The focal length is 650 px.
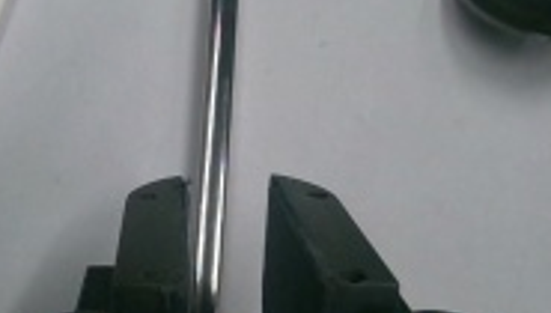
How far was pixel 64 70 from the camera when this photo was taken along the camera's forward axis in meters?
0.138

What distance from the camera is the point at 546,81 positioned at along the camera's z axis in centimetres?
17.5

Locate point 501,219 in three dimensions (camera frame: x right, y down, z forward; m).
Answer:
(0.048, 0.014, 0.150)

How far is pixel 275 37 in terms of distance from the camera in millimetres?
159

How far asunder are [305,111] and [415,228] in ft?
0.114

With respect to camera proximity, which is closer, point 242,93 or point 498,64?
point 242,93

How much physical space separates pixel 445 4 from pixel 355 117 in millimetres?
48

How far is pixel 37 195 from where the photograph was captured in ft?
0.399

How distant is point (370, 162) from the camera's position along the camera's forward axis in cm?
14.8

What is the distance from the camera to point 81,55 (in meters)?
0.141

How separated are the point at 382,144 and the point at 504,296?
40 mm

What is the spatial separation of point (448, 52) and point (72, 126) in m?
0.095

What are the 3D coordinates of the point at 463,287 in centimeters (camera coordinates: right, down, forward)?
(3.7, 2.7, 13.9)

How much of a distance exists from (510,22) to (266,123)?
0.065m

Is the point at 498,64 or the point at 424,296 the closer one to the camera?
the point at 424,296

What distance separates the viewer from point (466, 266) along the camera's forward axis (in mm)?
141

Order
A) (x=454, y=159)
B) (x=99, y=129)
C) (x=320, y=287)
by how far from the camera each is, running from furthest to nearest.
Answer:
(x=454, y=159) → (x=99, y=129) → (x=320, y=287)

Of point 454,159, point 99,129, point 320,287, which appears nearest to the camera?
point 320,287

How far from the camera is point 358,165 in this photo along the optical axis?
5.78 inches

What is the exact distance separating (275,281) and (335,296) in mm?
21

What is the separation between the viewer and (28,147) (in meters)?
0.126

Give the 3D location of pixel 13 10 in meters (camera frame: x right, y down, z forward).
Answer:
(-0.060, -0.034, 0.142)

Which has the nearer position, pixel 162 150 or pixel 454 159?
pixel 162 150
